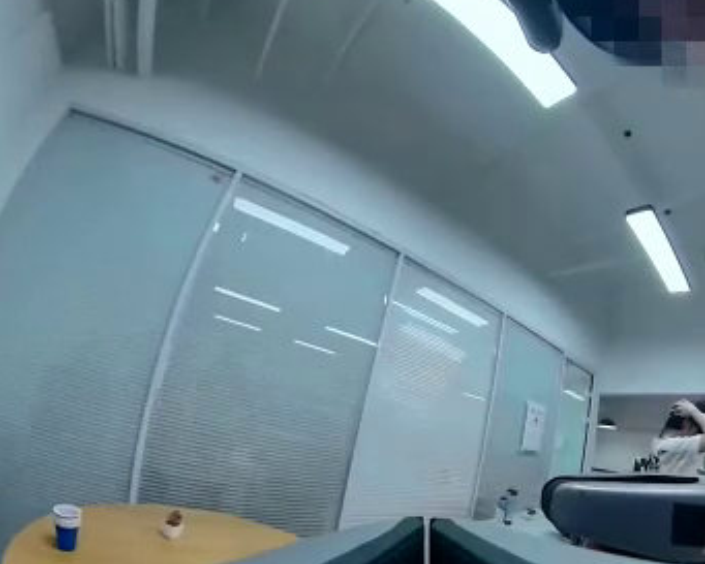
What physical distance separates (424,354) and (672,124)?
2735mm

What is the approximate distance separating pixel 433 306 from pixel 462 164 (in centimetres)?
141.9

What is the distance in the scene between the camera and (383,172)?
7.646ft

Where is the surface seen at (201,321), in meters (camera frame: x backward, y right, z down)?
(-1.559, -0.762, 0.168)

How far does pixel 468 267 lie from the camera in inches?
96.99

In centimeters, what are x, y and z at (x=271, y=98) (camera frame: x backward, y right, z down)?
(-208.2, -55.9, -122.8)

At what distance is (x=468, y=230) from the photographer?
8.485 ft

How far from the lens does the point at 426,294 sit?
2.205 meters

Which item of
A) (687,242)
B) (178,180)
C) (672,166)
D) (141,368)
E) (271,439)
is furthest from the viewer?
(687,242)

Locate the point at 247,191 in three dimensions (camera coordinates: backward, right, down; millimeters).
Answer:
(-1856, -604, -529)

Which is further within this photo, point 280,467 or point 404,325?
point 404,325

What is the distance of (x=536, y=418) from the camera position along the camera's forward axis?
2.394 metres

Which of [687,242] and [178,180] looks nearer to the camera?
[178,180]

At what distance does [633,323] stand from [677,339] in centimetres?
62.8

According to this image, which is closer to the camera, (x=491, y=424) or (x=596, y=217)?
(x=491, y=424)

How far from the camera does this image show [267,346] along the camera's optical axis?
65.18 inches

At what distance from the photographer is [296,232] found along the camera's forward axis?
75.41 inches

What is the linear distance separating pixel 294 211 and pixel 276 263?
35.0 centimetres

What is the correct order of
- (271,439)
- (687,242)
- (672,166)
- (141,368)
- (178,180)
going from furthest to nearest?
(687,242) → (672,166) → (178,180) → (271,439) → (141,368)

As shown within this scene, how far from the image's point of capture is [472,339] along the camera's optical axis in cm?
227.9

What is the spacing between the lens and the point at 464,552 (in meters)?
0.062

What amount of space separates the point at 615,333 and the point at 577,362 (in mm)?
987

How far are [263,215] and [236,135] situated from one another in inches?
21.67
